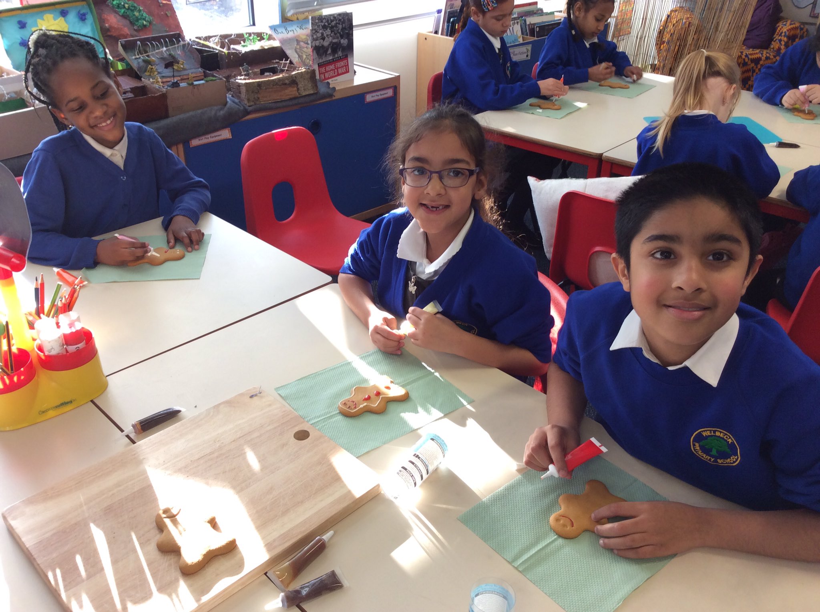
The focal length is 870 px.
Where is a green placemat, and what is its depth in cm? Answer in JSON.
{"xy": [370, 424], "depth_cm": 118.1}
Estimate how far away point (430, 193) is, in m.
1.416
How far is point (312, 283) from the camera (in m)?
1.547
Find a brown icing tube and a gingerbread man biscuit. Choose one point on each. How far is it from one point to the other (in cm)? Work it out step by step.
Brown icing tube: pixel (299, 562), depth: about 97.6 cm
Gingerbread man biscuit: pixel (191, 539), depth: about 97.6 cm
Difference in the image plane: about 12.3 cm
Depth difference = 97.6 - 97.6 = 0.0 cm
Straight-line distance = sqrt(difference in the image plane^2 + depth difference^2) = sqrt(12.3^2 + 0.0^2) = 12.3 cm
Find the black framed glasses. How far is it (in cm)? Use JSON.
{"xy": [443, 176], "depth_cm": 142.6}
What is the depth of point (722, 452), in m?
1.098
